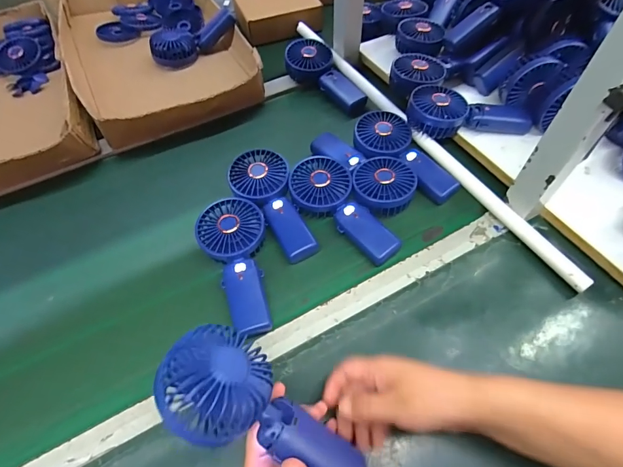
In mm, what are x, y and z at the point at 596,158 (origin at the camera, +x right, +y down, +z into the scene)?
(404, -106, 522)

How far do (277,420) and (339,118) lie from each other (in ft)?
1.615

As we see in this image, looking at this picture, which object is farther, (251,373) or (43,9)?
(43,9)

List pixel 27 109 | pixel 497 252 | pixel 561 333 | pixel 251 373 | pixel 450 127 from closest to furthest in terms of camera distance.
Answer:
pixel 251 373
pixel 561 333
pixel 497 252
pixel 450 127
pixel 27 109

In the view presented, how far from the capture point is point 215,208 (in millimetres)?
493

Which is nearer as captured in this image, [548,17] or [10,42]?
[548,17]

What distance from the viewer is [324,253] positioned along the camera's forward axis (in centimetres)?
50.4

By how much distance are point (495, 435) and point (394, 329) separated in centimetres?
14.2

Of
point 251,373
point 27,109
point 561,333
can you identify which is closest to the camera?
point 251,373

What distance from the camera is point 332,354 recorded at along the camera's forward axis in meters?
0.408

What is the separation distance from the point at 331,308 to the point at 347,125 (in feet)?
1.071

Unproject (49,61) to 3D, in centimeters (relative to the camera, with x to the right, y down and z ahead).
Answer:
(-52.0, -34.2, 73.1)

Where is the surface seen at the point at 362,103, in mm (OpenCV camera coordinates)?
(90, -229, 645)

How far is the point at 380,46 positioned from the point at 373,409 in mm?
634

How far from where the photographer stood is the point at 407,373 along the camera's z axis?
1.060 ft

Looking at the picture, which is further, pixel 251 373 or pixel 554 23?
pixel 554 23

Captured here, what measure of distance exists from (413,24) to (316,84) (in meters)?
0.198

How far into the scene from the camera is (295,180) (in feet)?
1.686

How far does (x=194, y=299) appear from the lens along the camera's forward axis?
1.513 feet

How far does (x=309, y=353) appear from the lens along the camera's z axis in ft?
1.348

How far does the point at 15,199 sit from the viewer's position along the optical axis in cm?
55.7

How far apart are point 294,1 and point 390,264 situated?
0.594 m

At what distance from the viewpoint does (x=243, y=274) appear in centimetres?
44.8
